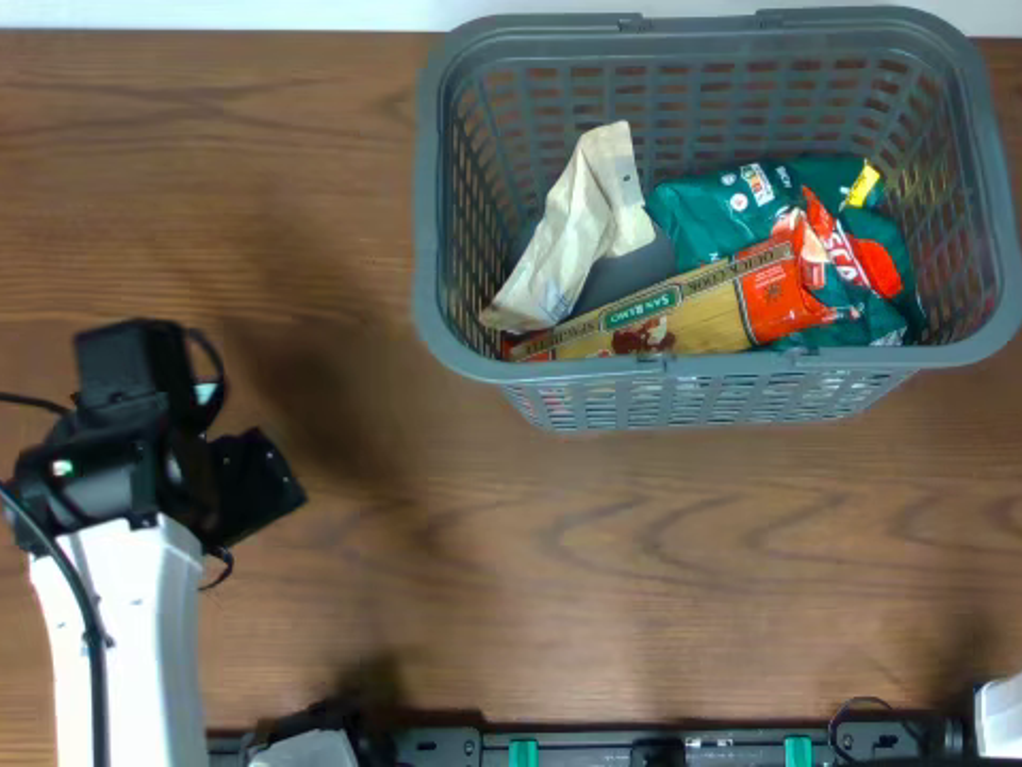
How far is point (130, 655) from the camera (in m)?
0.431
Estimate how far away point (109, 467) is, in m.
0.470
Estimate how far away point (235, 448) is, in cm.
66.3
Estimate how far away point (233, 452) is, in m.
0.662
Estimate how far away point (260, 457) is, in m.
0.686
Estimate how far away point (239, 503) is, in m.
0.656
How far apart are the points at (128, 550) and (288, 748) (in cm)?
26.2
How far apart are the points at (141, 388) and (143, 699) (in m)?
0.186
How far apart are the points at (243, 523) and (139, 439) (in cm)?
19.0
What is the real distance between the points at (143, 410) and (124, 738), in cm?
19.0
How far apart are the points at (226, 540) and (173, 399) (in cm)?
12.9
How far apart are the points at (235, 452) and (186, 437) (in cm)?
16.0
